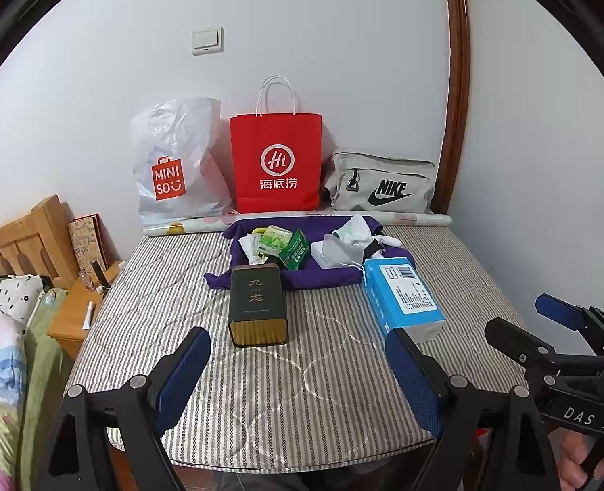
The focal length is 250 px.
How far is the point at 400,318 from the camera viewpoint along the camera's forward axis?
319mm

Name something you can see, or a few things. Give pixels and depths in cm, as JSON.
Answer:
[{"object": "red paper Haidilao bag", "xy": [277, 165], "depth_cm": 61.1}, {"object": "purple cloth", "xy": [322, 276], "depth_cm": 43.6}, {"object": "face mask", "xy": [351, 237], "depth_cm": 52.9}, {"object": "grey Nike pouch", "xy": [383, 183], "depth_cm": 64.4}, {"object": "blue tissue pack", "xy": [403, 298], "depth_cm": 35.1}, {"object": "dark tea tin", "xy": [258, 306], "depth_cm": 32.6}]

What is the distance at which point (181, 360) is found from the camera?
3.14 inches

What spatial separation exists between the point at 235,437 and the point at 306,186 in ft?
1.93

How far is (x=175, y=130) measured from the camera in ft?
1.61

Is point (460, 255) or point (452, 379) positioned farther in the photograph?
point (460, 255)

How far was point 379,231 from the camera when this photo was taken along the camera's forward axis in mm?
577

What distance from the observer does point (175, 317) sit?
375 millimetres

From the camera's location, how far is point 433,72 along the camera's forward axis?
60.0cm

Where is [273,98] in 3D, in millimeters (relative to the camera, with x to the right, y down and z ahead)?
(-79, -421, 614)

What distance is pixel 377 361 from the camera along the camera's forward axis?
32.4 cm

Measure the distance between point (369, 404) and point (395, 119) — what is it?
780mm

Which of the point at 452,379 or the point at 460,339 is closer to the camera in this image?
the point at 452,379

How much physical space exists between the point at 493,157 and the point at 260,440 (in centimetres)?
89.1

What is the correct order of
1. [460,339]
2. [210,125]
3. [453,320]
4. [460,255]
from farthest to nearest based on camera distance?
1. [460,255]
2. [210,125]
3. [453,320]
4. [460,339]

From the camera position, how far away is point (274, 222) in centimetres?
59.2

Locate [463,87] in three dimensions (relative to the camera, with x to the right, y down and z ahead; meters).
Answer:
(0.550, -0.554, 0.582)

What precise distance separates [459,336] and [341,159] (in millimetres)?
522
